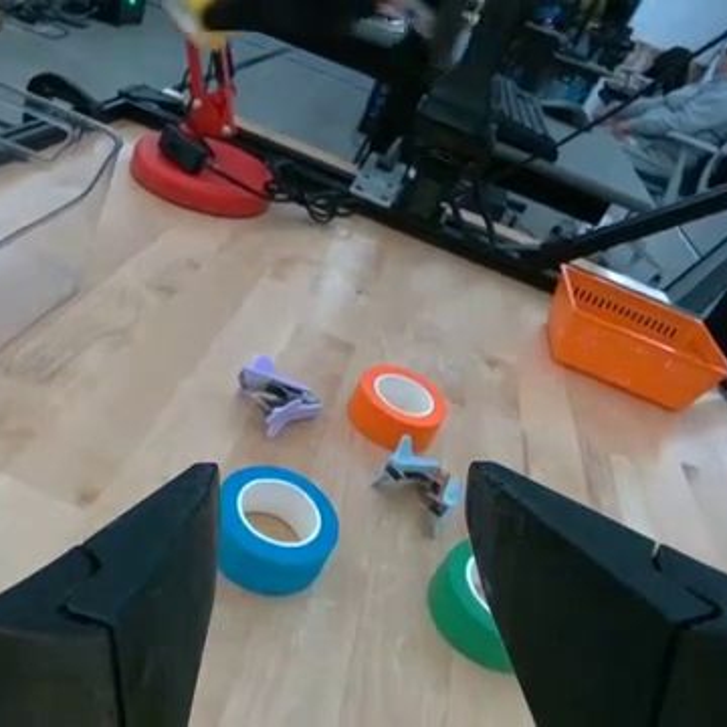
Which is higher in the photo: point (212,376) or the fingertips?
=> point (212,376)
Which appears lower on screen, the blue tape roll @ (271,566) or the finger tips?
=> the blue tape roll @ (271,566)
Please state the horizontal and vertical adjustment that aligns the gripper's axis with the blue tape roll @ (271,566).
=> left 0.6 inches / down 5.1 inches
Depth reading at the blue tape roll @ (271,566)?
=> 11.7 inches
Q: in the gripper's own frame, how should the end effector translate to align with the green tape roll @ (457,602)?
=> right 2.9 inches / down 6.2 inches
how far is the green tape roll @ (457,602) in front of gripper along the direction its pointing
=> 6.3 inches
